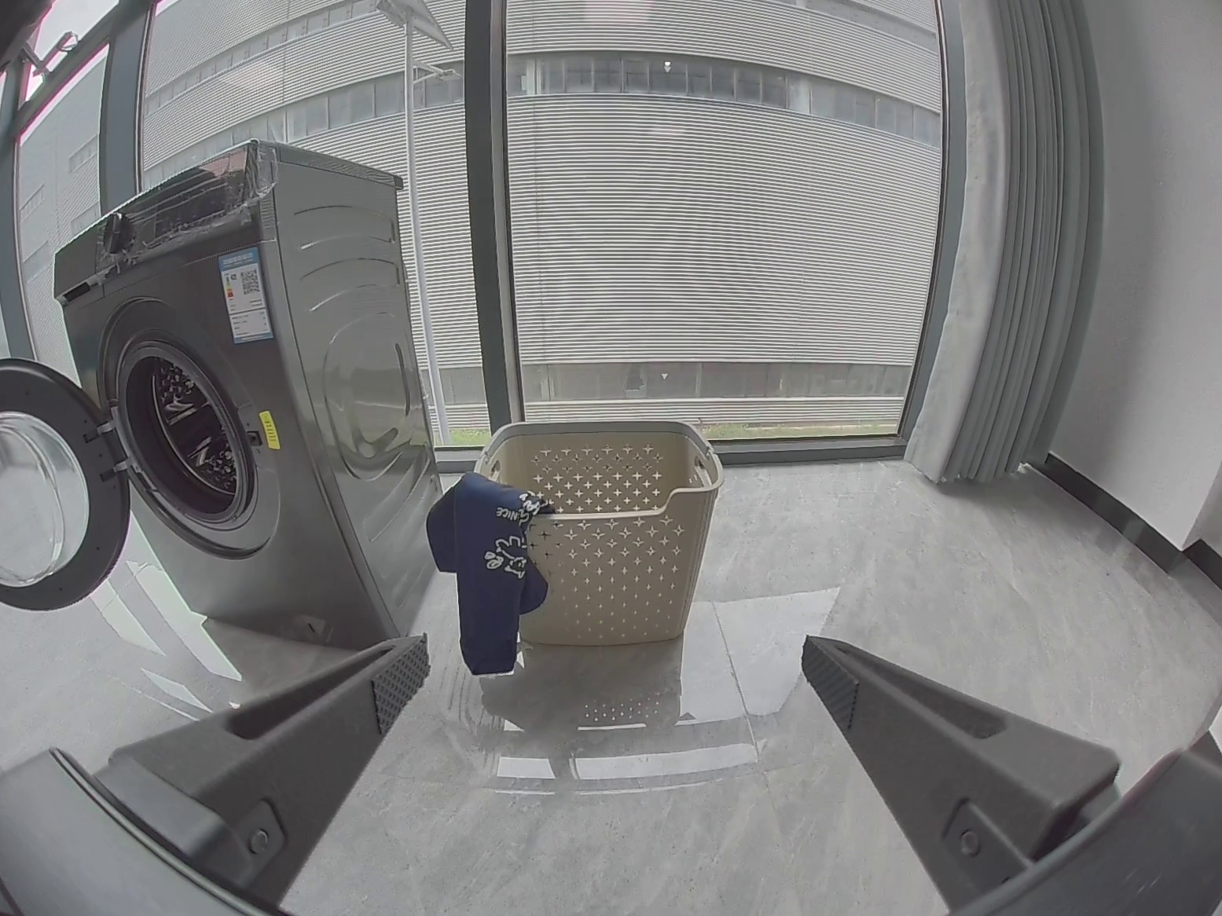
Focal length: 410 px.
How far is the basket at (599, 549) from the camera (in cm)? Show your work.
Physical size: about 41.7 cm
Endpoints: (599, 422), (599, 644)
Size in pixels = 644 - 422 = 222 px
Distance = focal length * physical size / size in pixels = 410 * 41.7 / 222 = 77.0 cm
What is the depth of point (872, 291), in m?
1.169
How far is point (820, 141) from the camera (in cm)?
96.7
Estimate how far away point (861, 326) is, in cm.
122.2
